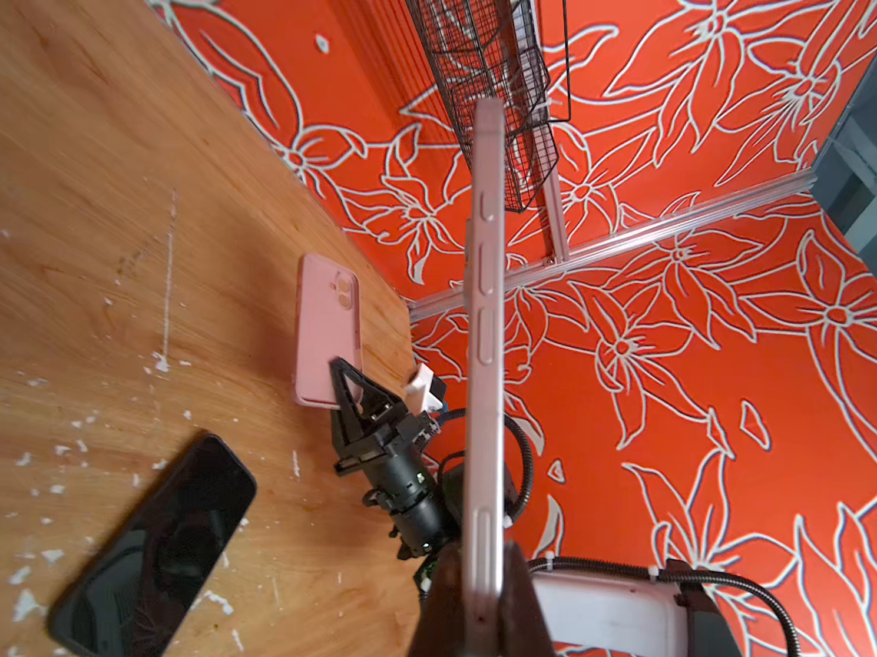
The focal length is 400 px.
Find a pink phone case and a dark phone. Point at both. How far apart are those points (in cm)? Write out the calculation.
Pink phone case: at (328, 332), depth ≈ 42.0 cm
Dark phone: at (116, 619), depth ≈ 24.7 cm
Offset across the image ≈ 18.5 cm
Depth offset = 42.0 - 24.7 = 17.3 cm
Total distance = √(offset across the image² + depth offset²) = √(18.5² + 17.3²) = 25.3 cm
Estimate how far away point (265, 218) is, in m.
0.520
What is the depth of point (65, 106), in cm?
30.9
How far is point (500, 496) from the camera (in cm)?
8.0
